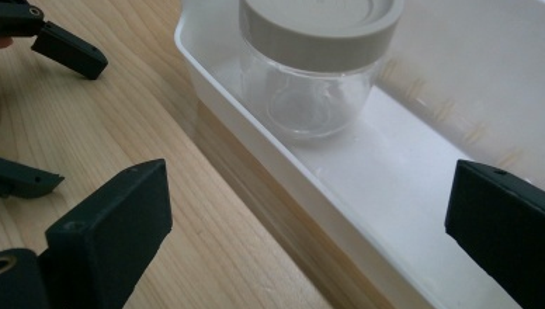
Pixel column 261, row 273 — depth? 6.3 inches.
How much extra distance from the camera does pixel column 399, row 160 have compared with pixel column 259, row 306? 1.9 inches.
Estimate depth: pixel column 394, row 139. 8.2 inches.
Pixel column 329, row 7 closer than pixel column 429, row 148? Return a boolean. True
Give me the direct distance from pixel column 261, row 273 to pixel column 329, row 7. 5.4 inches.
